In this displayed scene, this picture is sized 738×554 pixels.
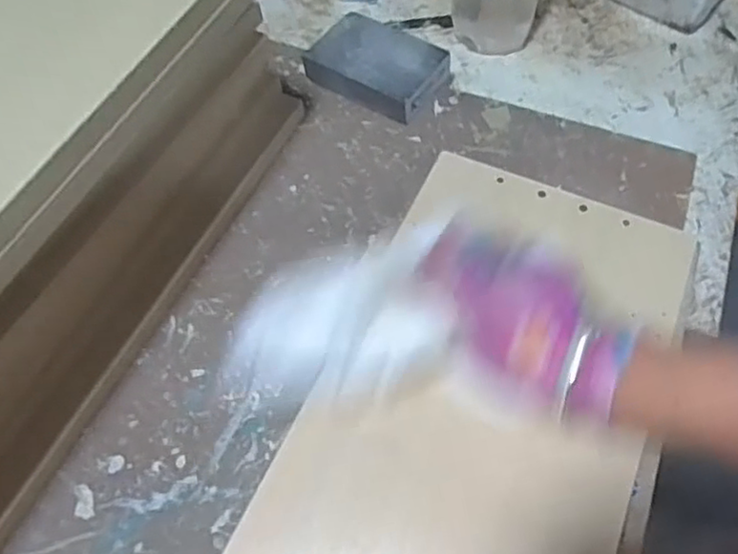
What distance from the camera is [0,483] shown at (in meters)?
0.389

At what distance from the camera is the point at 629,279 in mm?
427

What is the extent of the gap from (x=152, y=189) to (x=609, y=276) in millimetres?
308

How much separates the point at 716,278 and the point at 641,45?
0.253 metres

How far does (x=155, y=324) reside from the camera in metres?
0.449

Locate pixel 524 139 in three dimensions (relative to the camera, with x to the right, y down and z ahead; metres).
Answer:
(0.125, -0.110, 0.516)

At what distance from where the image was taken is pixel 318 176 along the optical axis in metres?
0.510

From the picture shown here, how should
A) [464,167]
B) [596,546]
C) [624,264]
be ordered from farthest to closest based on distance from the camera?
[464,167], [624,264], [596,546]

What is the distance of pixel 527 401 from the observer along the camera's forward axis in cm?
34.8

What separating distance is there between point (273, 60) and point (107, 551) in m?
0.395

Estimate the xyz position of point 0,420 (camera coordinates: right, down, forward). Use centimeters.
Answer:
(-19.9, 7.9, 38.2)

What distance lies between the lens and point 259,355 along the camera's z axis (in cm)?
36.7

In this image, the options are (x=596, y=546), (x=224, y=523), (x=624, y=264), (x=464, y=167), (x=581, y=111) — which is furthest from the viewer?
(x=581, y=111)

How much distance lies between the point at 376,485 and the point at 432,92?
332 mm

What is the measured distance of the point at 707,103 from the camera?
21.64 inches

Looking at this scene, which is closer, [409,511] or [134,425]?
[409,511]

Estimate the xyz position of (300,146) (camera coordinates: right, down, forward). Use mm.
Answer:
(-52, -102, 526)

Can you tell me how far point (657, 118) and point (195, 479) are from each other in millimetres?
457

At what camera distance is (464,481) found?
356mm

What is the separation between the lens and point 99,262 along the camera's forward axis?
419mm

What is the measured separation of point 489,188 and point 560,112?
5.59 inches

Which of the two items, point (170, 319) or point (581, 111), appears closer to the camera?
point (170, 319)

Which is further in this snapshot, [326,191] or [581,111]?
[581,111]
